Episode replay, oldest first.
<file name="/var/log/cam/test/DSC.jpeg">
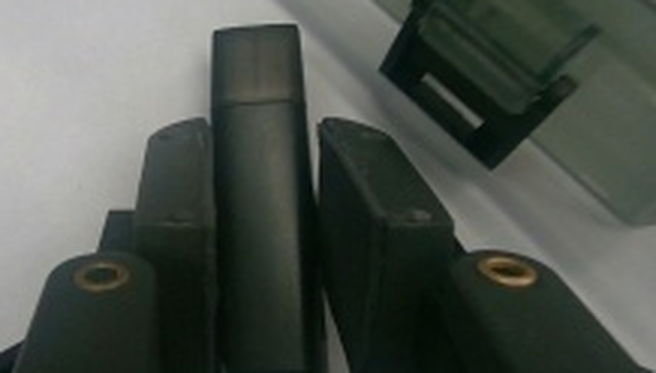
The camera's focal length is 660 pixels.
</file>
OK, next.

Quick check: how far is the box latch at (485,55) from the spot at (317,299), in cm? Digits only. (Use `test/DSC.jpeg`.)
4.4

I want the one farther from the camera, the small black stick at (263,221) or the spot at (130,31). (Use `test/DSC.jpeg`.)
spot at (130,31)

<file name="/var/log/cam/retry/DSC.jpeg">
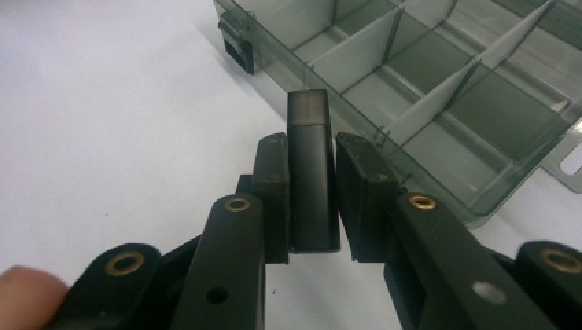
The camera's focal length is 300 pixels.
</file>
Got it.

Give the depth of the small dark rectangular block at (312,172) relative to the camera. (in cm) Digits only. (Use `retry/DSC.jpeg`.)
9.6

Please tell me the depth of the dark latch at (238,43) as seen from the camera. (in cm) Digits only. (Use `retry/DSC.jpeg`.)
17.1

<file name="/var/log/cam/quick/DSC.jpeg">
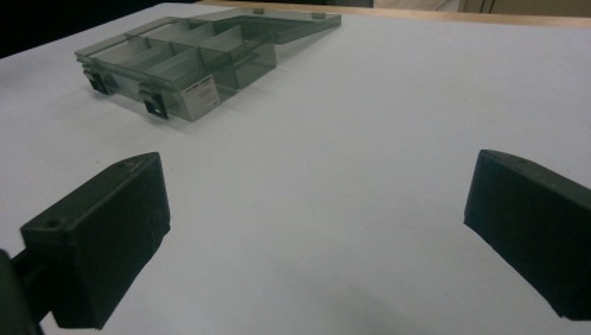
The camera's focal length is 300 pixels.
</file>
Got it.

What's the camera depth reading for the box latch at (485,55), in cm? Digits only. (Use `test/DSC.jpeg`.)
10.2

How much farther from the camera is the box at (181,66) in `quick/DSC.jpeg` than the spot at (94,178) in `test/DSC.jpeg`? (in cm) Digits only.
18.6

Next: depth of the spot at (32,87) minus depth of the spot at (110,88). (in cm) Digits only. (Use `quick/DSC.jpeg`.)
5.8

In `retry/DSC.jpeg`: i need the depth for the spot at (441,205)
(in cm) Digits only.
7.2

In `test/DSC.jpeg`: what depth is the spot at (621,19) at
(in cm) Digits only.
8.9

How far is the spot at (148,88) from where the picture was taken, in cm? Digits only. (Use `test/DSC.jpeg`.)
11.8

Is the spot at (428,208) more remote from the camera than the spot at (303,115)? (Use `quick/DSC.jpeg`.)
no

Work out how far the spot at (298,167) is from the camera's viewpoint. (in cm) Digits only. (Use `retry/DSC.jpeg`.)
9.7

